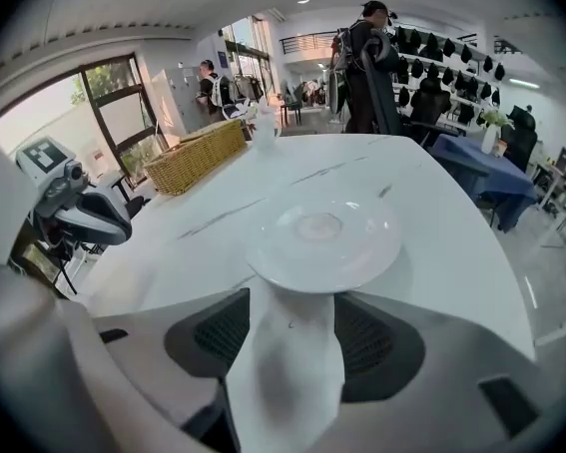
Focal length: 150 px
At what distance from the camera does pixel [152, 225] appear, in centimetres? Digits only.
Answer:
26.1
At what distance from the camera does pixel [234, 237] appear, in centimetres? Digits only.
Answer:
19.5
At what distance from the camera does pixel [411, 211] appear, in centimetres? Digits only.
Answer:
16.8
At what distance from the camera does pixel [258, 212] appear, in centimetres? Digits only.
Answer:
22.1
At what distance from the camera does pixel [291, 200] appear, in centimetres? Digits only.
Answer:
22.7
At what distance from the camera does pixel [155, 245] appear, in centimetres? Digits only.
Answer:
21.2
